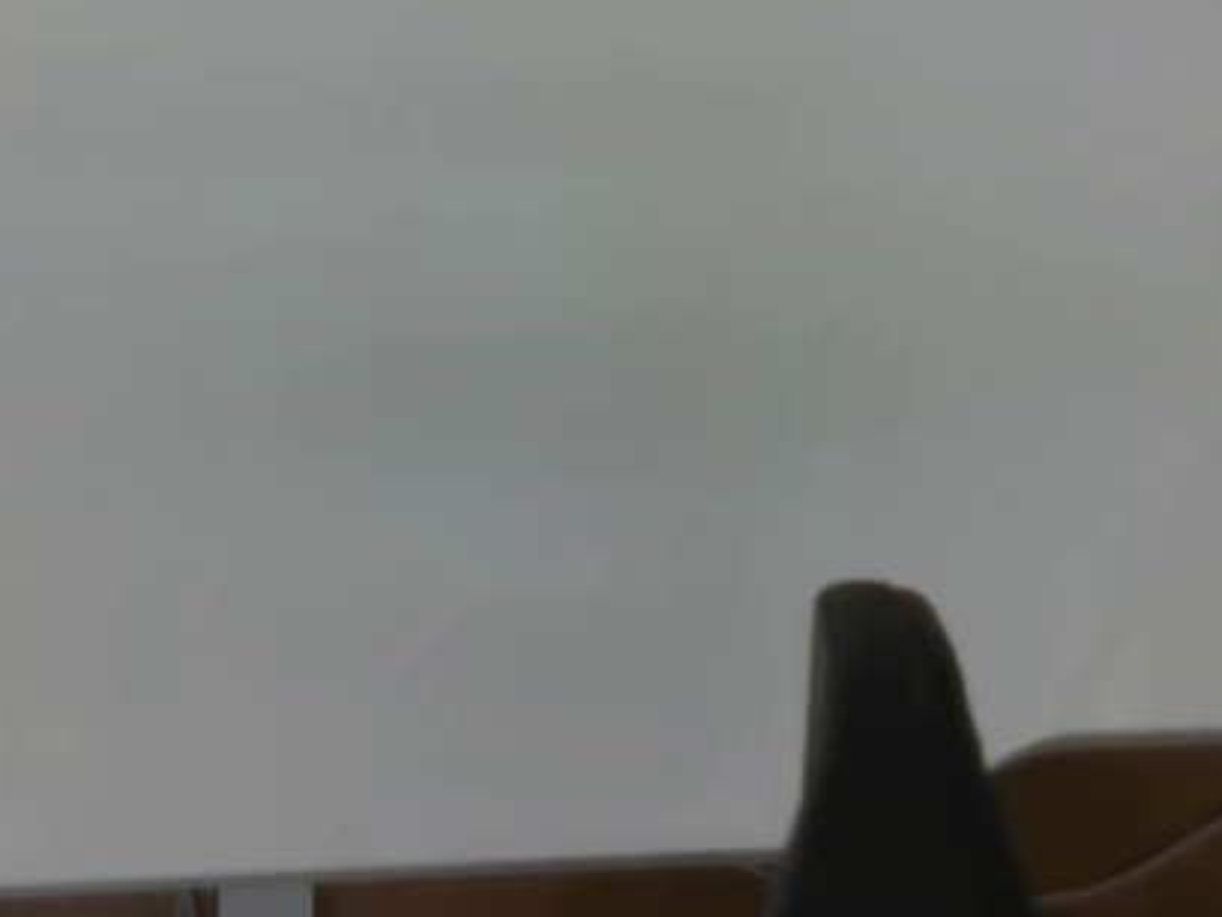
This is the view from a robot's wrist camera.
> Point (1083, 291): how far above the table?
About 0.0 cm
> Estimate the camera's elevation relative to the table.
About 45.5 cm
